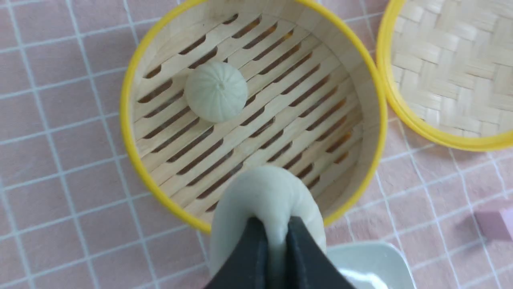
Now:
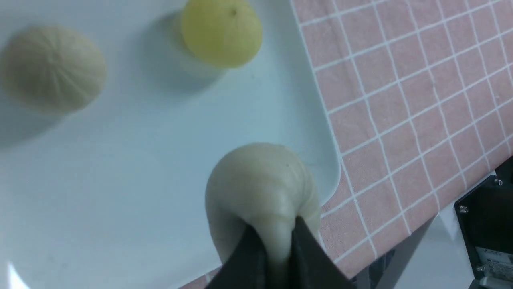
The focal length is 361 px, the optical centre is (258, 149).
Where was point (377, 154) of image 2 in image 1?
out of view
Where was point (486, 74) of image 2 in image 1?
out of view
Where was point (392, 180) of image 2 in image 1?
out of view
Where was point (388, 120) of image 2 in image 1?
out of view
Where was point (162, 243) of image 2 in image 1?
out of view
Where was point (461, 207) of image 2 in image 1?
out of view
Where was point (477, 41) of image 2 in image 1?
out of view
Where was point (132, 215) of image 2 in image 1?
out of view
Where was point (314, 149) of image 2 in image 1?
out of view
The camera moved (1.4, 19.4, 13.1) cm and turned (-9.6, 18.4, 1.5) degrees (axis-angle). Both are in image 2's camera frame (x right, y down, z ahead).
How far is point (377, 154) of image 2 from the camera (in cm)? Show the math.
Match in image 1: out of view, so can't triangulate
Estimated depth ~ 33.9 cm
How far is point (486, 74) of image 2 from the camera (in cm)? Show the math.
Match in image 1: out of view, so can't triangulate
Estimated depth ~ 43.1 cm
